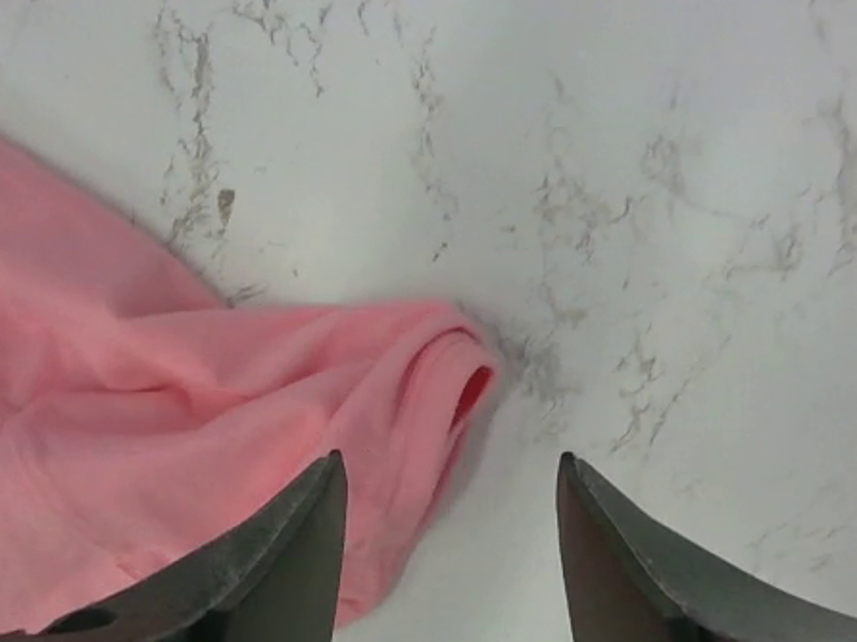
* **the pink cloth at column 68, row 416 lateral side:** Left
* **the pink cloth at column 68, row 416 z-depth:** 29.9 cm
